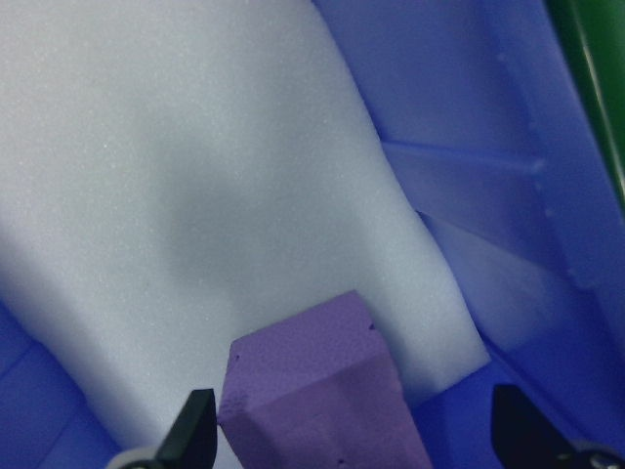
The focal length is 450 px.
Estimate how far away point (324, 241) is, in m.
0.200
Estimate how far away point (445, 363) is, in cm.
21.8
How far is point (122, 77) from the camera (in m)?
0.178
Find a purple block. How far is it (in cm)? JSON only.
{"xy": [322, 391], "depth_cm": 14.6}
